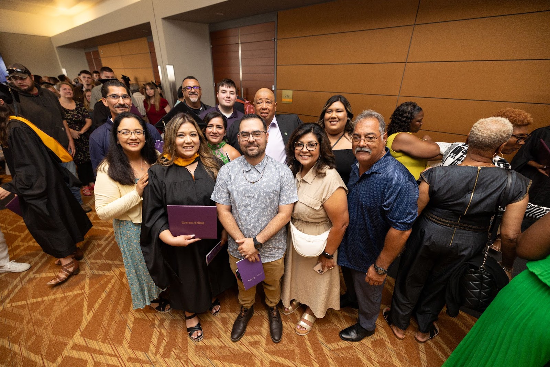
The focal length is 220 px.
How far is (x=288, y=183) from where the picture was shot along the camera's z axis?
5.00 ft

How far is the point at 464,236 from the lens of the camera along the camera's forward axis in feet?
4.88

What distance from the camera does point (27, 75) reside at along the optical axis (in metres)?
2.62

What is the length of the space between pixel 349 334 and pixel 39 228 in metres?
3.26

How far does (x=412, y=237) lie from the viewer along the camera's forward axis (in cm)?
170

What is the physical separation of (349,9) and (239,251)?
4003 mm

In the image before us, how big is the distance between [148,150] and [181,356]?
5.67 ft

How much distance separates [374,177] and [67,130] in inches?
167

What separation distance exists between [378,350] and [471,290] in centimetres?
93

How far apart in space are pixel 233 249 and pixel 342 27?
12.8 ft

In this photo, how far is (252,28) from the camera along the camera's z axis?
4.71m

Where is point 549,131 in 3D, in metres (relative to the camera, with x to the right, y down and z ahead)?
(2.95, -0.55, 2.36)

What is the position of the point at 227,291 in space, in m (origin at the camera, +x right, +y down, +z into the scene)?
(-0.53, 1.20, 2.44)

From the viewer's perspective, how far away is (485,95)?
277 cm

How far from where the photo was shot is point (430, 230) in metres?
1.56

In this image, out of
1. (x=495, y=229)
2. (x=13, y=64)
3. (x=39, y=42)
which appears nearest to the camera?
(x=495, y=229)

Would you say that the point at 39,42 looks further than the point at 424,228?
Yes

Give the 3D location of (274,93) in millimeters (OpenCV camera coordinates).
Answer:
(-4, -1991, 4852)

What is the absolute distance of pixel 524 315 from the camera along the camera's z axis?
1012 millimetres

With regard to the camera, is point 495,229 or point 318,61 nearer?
point 495,229

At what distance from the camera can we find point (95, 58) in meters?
9.79

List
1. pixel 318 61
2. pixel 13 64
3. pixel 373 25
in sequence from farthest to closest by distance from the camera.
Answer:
pixel 318 61 → pixel 373 25 → pixel 13 64
